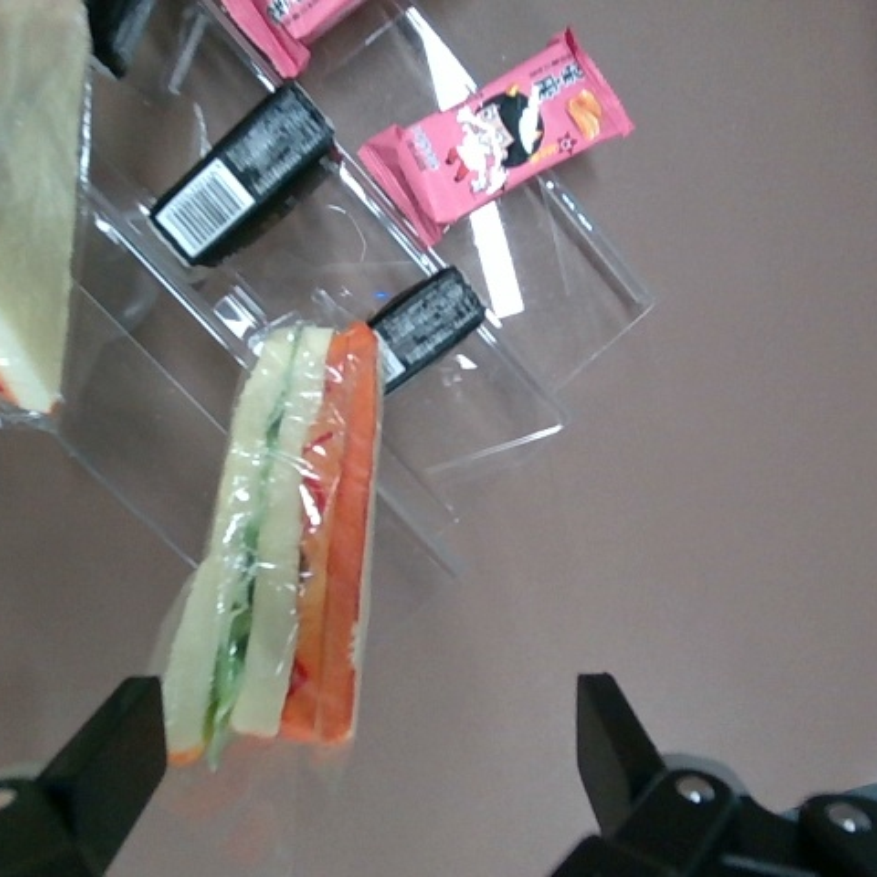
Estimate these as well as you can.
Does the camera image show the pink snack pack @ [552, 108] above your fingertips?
yes
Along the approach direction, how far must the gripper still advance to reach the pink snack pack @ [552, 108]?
roughly 202mm
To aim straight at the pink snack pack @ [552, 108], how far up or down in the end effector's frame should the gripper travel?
up 186mm
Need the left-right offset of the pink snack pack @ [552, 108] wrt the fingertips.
right 71mm
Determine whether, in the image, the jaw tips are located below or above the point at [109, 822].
above
